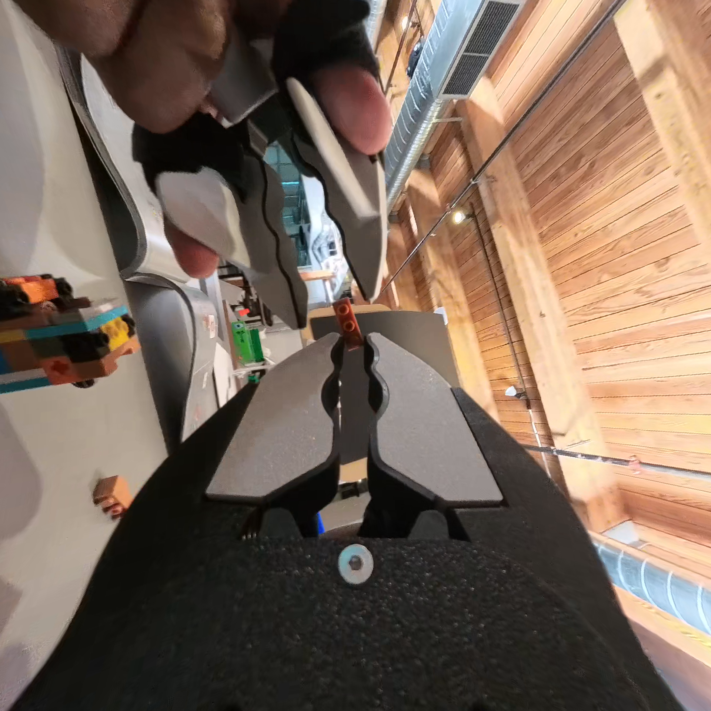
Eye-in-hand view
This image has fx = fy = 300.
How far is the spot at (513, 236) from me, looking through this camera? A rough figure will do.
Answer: 2.7 meters, roughly.
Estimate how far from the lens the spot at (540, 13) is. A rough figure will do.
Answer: Roughly 2.4 meters.
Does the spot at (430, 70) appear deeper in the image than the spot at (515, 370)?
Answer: no
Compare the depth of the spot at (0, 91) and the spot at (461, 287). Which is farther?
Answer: Looks like the spot at (461, 287).
